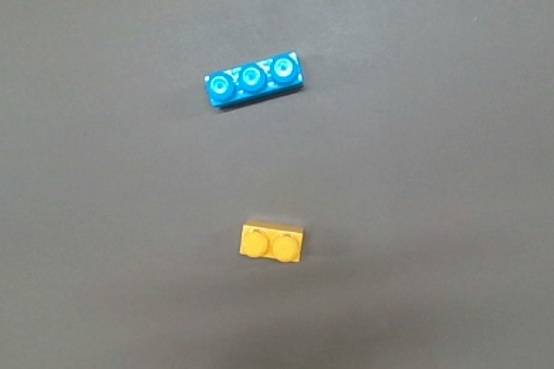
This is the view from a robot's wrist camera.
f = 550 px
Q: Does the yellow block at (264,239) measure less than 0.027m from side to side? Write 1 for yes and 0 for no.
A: 0
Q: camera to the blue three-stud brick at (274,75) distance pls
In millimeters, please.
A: 532
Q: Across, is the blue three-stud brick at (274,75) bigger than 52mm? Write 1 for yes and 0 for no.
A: 0
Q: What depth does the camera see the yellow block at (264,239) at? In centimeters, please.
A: 56.2
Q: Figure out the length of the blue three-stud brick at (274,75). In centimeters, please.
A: 9.2
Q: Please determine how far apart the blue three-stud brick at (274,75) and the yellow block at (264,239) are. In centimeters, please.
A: 16.3
